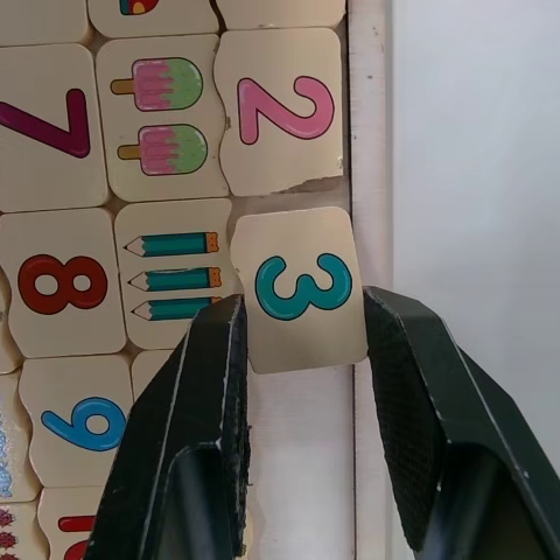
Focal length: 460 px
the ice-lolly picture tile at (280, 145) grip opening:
1.0 inches.
